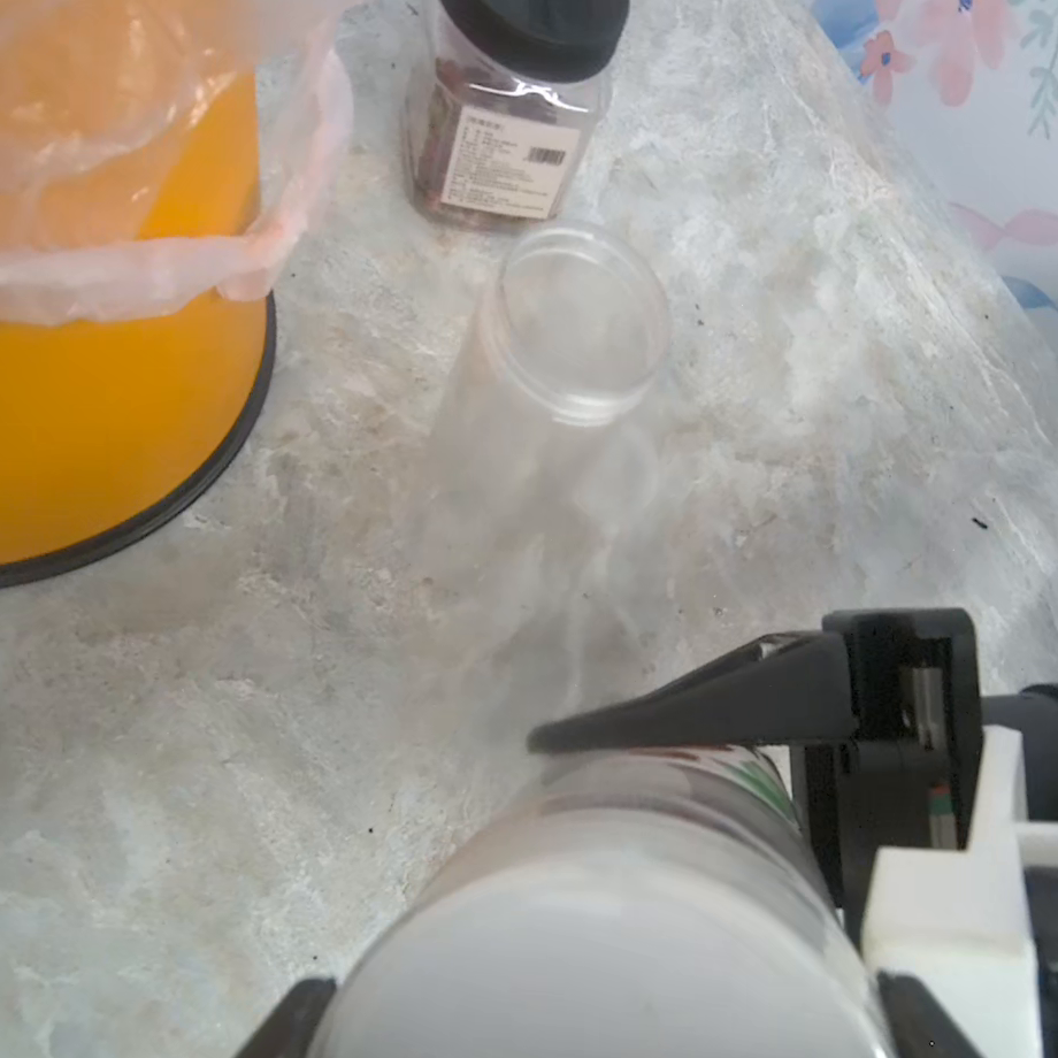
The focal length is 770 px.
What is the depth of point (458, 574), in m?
0.36
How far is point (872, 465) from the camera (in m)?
0.47
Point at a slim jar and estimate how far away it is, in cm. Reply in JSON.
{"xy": [510, 89], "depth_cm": 33.6}
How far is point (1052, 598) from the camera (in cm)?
50.3
